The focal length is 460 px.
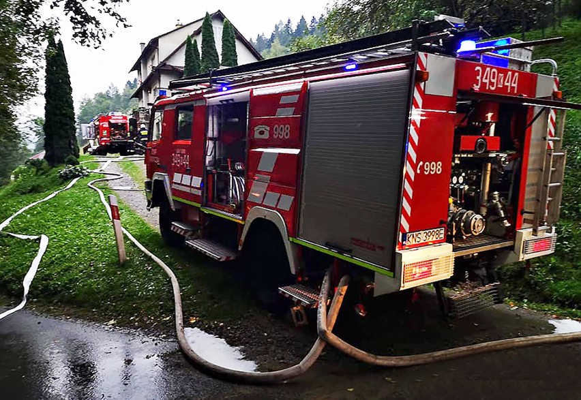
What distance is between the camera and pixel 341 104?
176 inches

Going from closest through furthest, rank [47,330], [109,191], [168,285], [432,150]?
1. [432,150]
2. [47,330]
3. [168,285]
4. [109,191]

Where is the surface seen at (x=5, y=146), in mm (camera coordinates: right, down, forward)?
(-24041, -4492, 39250)

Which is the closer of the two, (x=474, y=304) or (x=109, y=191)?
(x=474, y=304)

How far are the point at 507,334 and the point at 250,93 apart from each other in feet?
13.6

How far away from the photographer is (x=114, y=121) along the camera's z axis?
84.7 feet

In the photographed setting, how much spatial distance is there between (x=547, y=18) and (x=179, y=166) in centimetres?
1490

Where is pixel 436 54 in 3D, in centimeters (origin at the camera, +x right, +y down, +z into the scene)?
(122, -122, 390)

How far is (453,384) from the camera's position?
4043 millimetres

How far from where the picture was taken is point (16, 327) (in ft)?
19.1

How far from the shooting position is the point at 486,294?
4945mm

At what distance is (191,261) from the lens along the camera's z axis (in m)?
7.93

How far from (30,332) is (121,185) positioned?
1226 centimetres

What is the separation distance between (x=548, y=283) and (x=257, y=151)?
4.25 m

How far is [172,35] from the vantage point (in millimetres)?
35844

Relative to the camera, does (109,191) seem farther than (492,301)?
Yes

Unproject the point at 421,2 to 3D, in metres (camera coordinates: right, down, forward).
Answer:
(4.77, -7.19, 16.89)

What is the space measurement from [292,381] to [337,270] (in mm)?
1158

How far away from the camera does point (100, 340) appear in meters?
5.31

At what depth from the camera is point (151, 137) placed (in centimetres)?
930

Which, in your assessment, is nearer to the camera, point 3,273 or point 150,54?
point 3,273

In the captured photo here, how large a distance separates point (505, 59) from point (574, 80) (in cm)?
815

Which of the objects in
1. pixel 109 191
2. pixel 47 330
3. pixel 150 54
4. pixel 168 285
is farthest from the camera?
pixel 150 54
